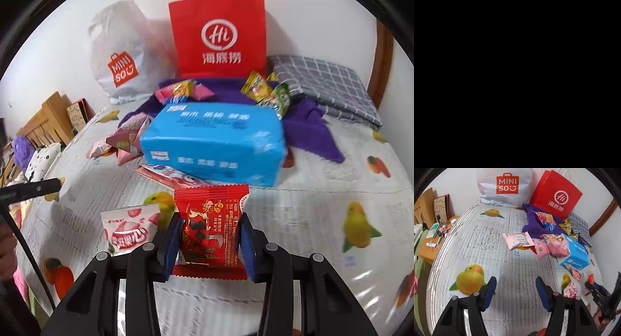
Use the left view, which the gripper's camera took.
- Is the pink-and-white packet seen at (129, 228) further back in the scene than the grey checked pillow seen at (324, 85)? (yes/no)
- No.
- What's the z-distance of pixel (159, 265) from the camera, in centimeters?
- It's 6cm away.
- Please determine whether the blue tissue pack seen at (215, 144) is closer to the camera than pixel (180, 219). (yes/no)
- No.
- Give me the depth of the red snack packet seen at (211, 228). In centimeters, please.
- Close to 9cm.
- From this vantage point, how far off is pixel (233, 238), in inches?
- Estimated at 4in.
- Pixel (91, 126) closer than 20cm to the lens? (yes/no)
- No.
